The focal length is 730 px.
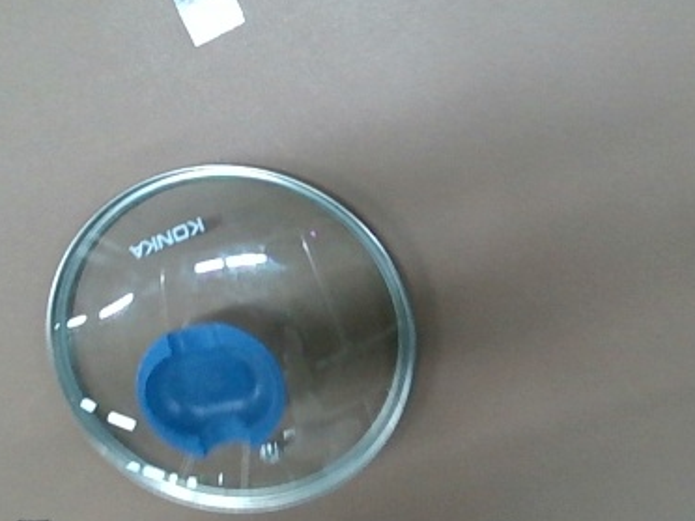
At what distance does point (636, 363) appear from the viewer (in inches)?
13.22

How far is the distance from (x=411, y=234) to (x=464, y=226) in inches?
0.91

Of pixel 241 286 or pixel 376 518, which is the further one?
pixel 376 518

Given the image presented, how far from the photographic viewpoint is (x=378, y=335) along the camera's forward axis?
334 mm

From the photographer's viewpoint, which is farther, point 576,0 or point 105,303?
point 105,303

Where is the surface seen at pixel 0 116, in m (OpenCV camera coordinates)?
(-0.153, -0.063, 0.311)

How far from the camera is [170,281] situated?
1.081ft

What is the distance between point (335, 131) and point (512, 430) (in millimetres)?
163

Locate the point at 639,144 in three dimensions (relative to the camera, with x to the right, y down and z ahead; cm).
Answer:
(12.3, -4.9, 31.0)

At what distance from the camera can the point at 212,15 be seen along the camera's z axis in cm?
29.9

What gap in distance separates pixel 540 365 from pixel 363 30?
0.555ft

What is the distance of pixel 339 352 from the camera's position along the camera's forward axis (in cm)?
33.7

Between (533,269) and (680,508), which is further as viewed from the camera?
(680,508)

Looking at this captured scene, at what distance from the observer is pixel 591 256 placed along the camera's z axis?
323mm

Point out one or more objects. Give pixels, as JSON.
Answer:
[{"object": "glass lid", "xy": [232, 338]}]

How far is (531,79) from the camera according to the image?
304mm

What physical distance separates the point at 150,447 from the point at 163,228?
11.1cm

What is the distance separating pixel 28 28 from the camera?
302 millimetres
